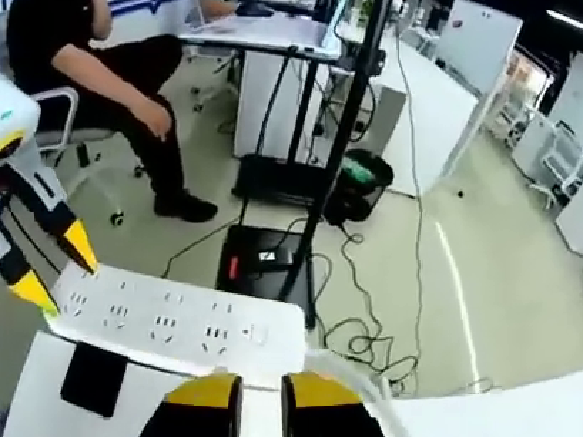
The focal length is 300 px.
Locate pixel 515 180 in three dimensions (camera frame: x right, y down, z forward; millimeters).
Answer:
(2514, -474, 2655)

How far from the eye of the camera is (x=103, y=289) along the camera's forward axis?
8.49 inches

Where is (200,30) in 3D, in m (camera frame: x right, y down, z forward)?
(-0.154, -0.345, 0.448)

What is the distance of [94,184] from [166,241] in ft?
1.881

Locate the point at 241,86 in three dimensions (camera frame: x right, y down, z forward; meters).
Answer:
(-0.234, -0.664, 1.380)

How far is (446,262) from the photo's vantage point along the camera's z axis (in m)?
1.459

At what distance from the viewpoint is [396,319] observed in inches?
45.16

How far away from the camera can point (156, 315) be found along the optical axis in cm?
21.4

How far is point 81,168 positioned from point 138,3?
1830mm

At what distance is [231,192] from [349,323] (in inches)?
33.32

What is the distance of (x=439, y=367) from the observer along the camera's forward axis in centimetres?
101.8

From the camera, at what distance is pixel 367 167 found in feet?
4.711

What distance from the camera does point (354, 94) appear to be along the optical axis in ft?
2.013

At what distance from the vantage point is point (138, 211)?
1265mm

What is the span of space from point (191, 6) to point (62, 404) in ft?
13.863

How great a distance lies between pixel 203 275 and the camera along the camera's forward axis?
111.9 cm

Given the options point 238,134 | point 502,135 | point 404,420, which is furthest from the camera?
point 502,135

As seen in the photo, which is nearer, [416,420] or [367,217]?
[416,420]

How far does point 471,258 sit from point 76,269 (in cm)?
184.1

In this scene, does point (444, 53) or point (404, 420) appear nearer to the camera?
point (404, 420)

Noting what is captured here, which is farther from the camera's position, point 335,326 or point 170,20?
point 170,20

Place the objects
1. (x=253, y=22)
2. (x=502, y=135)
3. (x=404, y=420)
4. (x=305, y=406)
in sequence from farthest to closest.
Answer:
(x=502, y=135) → (x=253, y=22) → (x=404, y=420) → (x=305, y=406)

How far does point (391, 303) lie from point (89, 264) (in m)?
1.198
